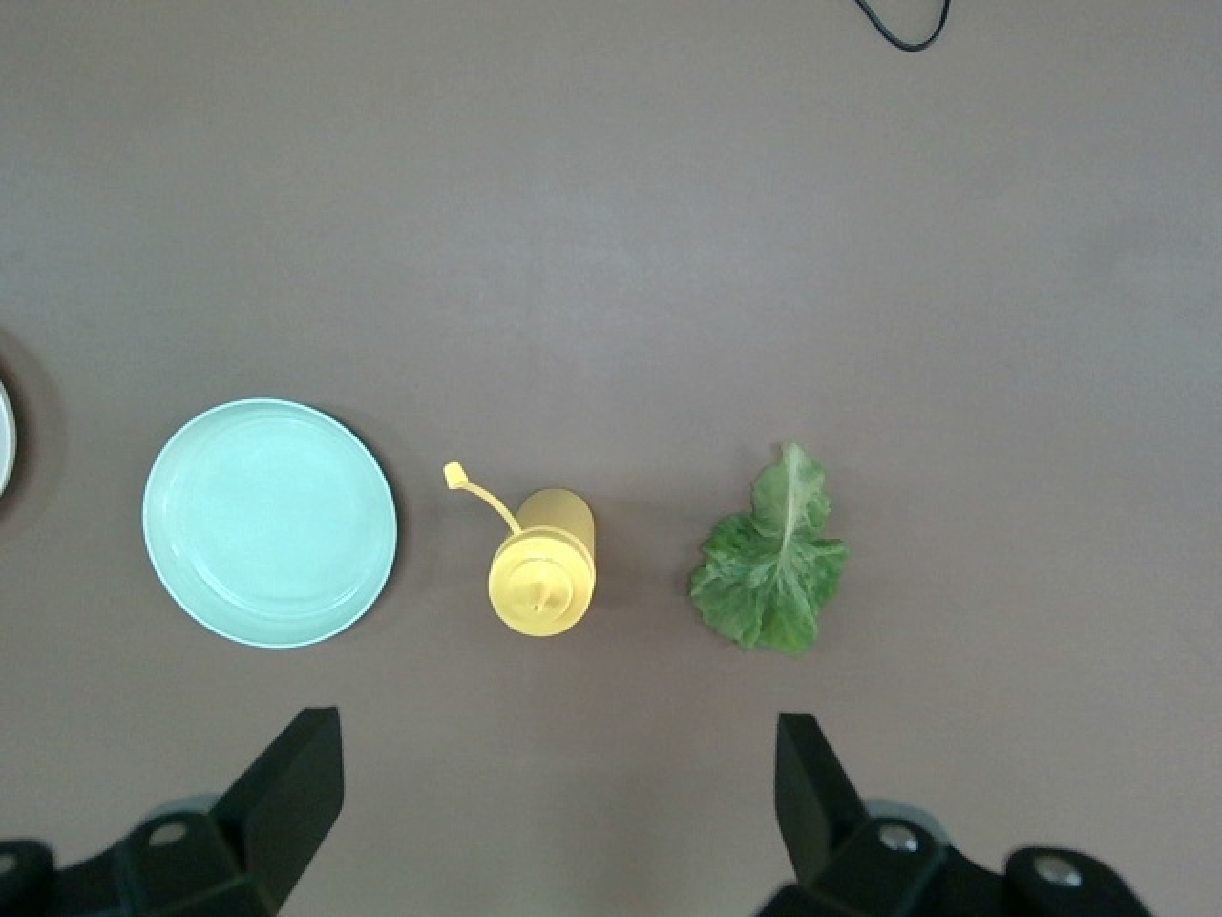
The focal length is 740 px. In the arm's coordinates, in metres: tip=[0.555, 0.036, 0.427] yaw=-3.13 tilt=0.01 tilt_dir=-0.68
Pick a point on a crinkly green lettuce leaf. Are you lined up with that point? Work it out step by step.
Crinkly green lettuce leaf: at (766, 577)
Where the gripper would land: (602, 478)
Offset right in the picture ≈ 0.126 m
Offset up in the picture ≈ -0.075 m
Picture right, in the arm's axes = (cos(yaw), sin(yaw)) = (cos(-3.13), sin(-3.13)) = (-1.000, -0.012)
Picture up, in the arm's axes = (-sin(yaw), cos(yaw)) = (0.012, -1.000)
Move = offset right · picture right + offset up · picture up = 0.126 · (-1.000, -0.012) + (-0.075) · (0.012, -1.000) = (-0.127, 0.073) m
New position = tip + move = (0.555, 0.036) + (-0.127, 0.073) = (0.428, 0.109) m
Length of the move = √((-0.127)² + 0.073²) = 0.146 m
Lined up (within 0.02 m)? 0.146 ≥ 0.02, so no
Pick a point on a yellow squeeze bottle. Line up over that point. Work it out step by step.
Yellow squeeze bottle: at (541, 581)
Where the gripper would land: (602, 478)
Offset right in the picture ≈ -0.032 m
Offset up in the picture ≈ -0.036 m
Picture right, in the arm's axes = (cos(yaw), sin(yaw)) = (cos(-3.13), sin(-3.13)) = (-1.000, -0.012)
Picture up, in the arm's axes = (-sin(yaw), cos(yaw)) = (0.012, -1.000)
Move = offset right · picture right + offset up · picture up = -0.032 · (-1.000, -0.012) + (-0.036) · (0.012, -1.000) = (0.032, 0.036) m
New position = tip + move = (0.555, 0.036) + (0.032, 0.036) = (0.587, 0.072) m
Length of the move = √(0.032² + 0.036²) = 0.048 m
Lined up already (within 0.02 m)? 0.048 ≥ 0.02, so no
